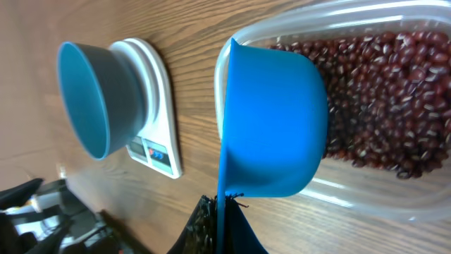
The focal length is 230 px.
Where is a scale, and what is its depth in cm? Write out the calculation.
Position in the image: (152, 148)
Opposite edges: (135, 38), (157, 170)
Size in pixels = sqrt((157 - 135)**2 + (170 - 38)**2) = 134 px
True size ~ 21.8 cm
Distance = focal length * true size / size in pixels = 230 * 21.8 / 134 = 37.4 cm
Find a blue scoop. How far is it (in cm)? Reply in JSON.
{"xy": [275, 126], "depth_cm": 10.4}
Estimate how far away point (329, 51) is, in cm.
16.6
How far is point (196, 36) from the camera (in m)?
0.28
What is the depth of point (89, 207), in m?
0.85
